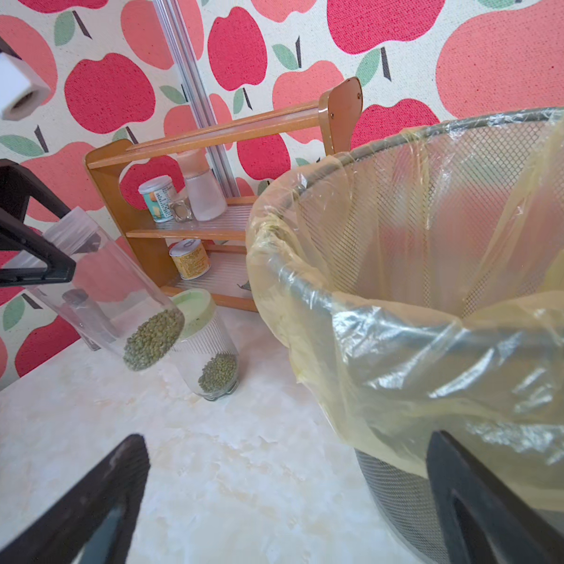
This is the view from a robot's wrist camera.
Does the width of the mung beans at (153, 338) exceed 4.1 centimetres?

no

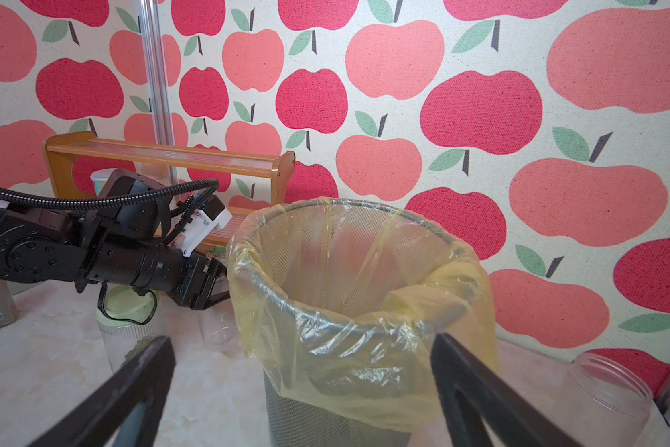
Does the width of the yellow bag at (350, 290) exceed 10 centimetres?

yes

